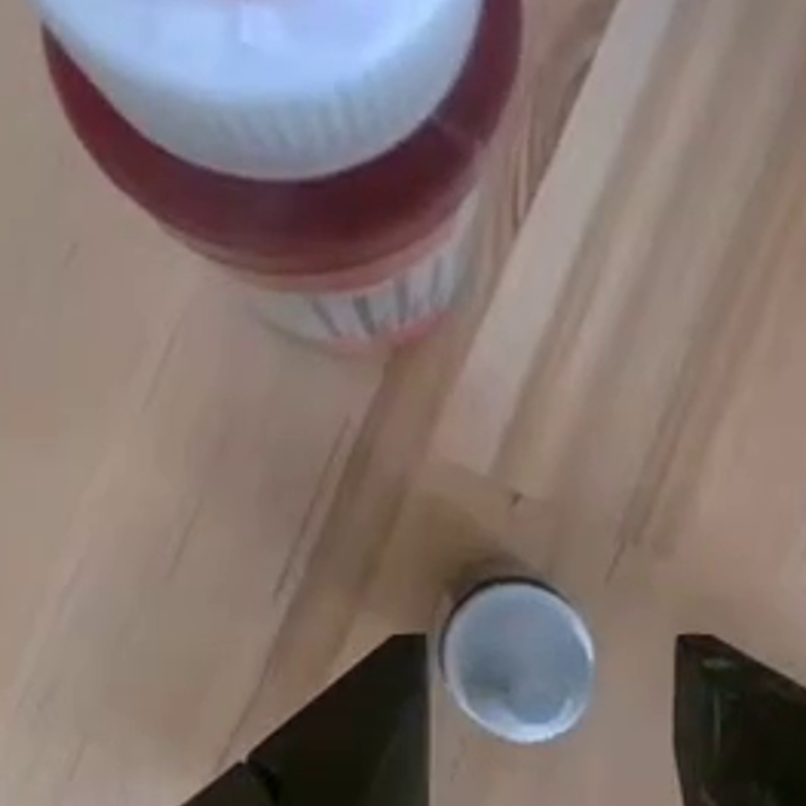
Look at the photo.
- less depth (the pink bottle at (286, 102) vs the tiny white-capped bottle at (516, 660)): The pink bottle
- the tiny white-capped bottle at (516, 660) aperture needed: 1.9cm
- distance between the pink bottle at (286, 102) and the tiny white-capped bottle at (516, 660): 7.1cm
